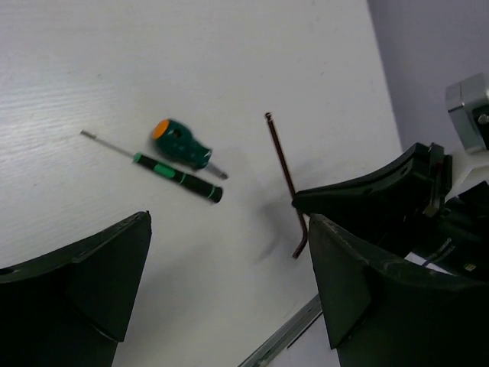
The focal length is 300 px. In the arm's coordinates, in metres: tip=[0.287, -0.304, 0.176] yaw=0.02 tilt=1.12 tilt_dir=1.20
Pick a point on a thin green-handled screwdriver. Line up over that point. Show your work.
Thin green-handled screwdriver: at (199, 186)
Spot straight below the gripper: (125, 218)
Gap right in the image: about 0.069 m
Gap up in the image: about 0.032 m
Image right, in the arm's axes = (cos(yaw), sin(yaw)) = (cos(0.02), sin(0.02)) = (1.000, 0.020)
Image up, in the arm's axes = (-sin(yaw), cos(yaw)) = (-0.020, 1.000)
Move = gap right * image right + gap up * image up = 0.069 * (1.000, 0.020) + 0.032 * (-0.020, 1.000) = (0.068, 0.033) m
New position = tip + move = (0.287, -0.304) + (0.068, 0.033) = (0.355, -0.271) m
Length of the move = sqrt(0.068^2 + 0.033^2) = 0.076 m
Lined up before moving (within 0.02 m)? 0.076 >= 0.02, so no
